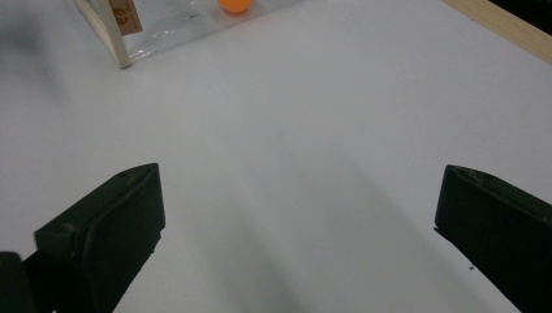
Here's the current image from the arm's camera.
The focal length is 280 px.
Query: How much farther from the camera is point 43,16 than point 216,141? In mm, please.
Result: 67
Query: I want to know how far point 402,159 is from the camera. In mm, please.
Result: 217
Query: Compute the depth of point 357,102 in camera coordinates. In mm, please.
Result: 245
